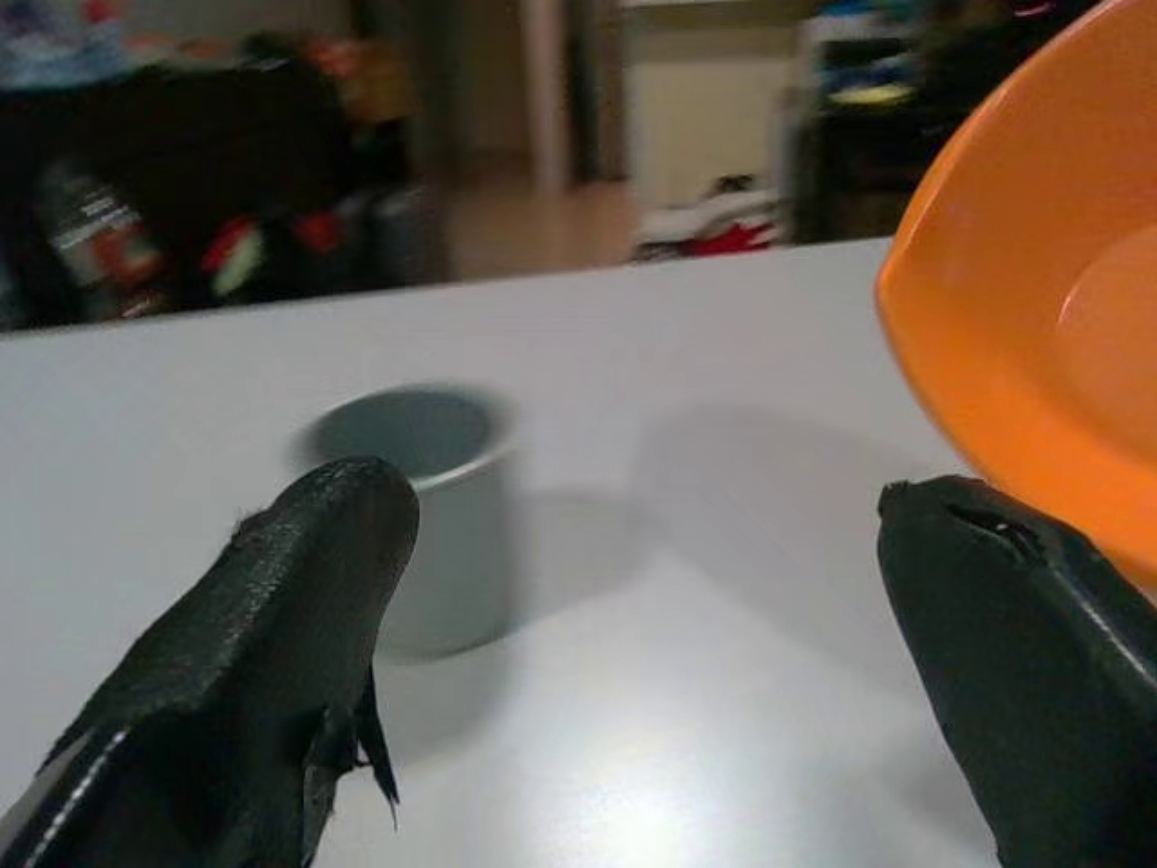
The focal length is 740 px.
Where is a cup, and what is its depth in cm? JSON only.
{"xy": [472, 613], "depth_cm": 26.9}
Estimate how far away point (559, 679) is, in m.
0.263
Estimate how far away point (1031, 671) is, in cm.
7.1
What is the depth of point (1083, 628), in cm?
6.5
